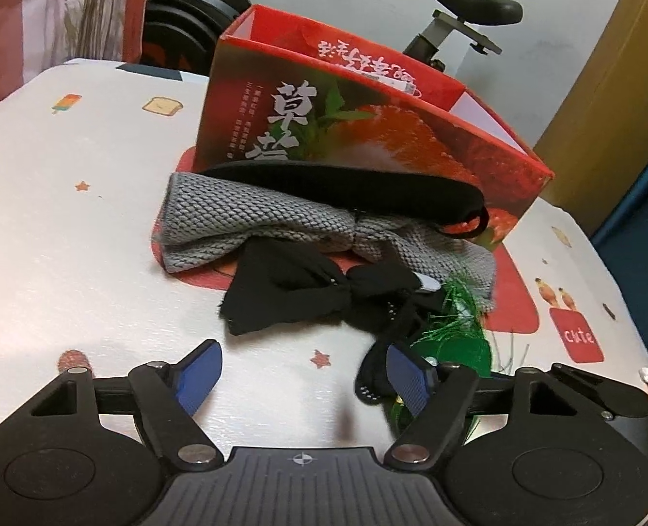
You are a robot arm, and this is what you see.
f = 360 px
* **direct distance the black dotted sock at 371,379–the grey knitted cloth at 262,221 (cm):** 11
* **the exercise bike at 470,13 range from camera (cm):** 64
* **the spot at pixel 191,425 depth estimate (cm):** 7
* **d(the table at 44,236, the spot at pixel 143,69) (cm):** 34
* **Euclidean distance the spot at pixel 513,181 to the spot at pixel 403,158 (cm):** 11
* **further back: the red strawberry box at 359,139 or the black dotted sock at 371,379:** red strawberry box
* **camera depth of the spot at pixel 201,256 (cm):** 21
